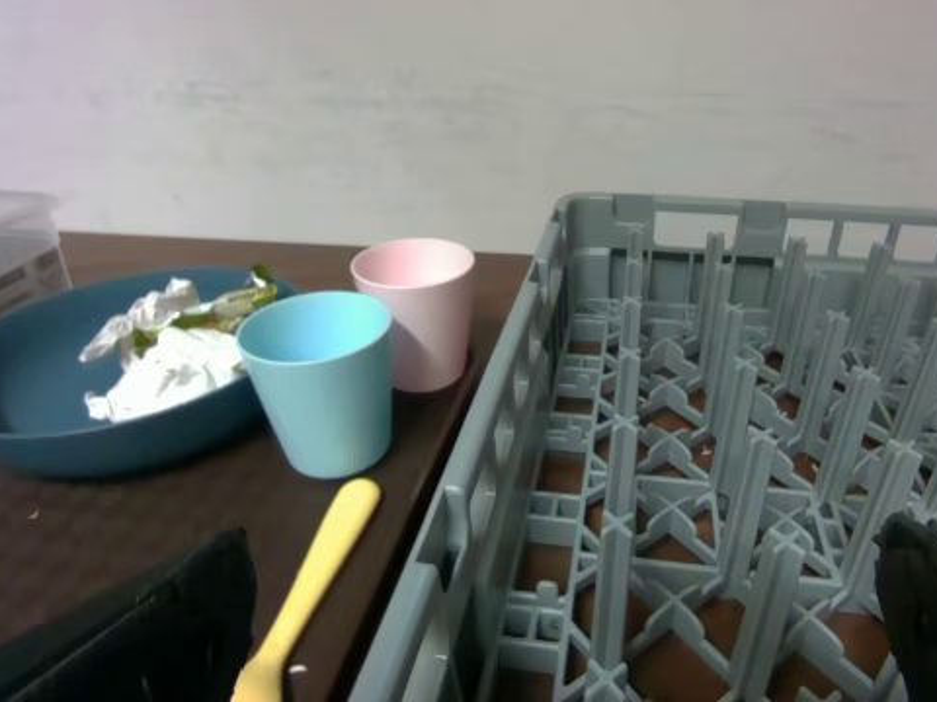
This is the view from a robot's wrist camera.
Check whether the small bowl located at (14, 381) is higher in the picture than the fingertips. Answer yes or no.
yes

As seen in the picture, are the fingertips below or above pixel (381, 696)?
above

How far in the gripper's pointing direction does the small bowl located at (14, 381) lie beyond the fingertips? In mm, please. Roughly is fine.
272

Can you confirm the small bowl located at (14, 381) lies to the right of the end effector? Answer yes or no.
no

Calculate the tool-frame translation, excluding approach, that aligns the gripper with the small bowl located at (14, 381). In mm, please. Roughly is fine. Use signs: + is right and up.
(-337, -110)

